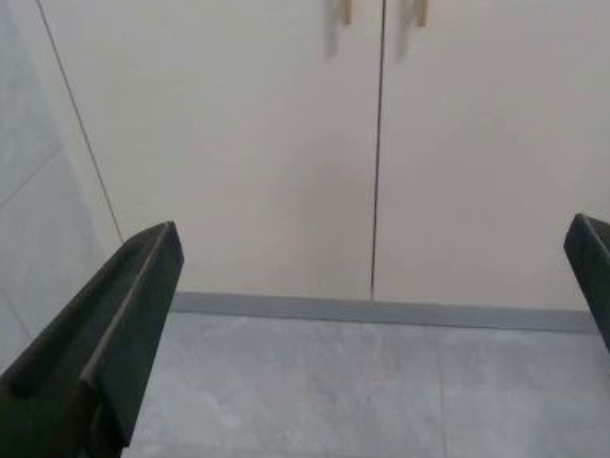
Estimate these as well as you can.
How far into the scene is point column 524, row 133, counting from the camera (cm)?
65.9cm.
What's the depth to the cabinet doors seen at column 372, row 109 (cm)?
66.6cm.
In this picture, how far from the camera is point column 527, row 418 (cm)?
81.4cm.
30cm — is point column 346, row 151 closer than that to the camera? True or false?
False.
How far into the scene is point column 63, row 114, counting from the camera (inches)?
28.5in.
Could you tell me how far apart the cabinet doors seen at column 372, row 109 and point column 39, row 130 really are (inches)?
16.9in.
